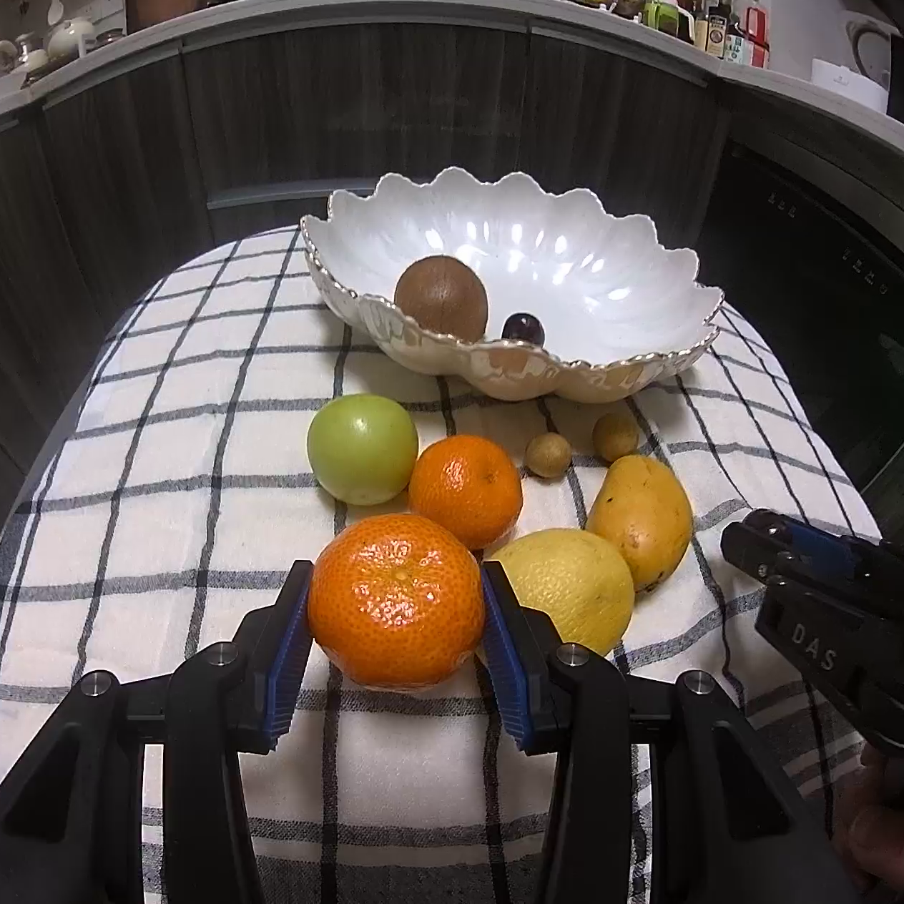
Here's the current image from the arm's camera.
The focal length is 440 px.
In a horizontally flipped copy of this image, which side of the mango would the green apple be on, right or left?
right
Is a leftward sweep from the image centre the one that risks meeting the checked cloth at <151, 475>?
yes
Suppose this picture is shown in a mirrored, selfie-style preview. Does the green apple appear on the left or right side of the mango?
right
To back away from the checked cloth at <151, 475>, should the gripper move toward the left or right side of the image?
right
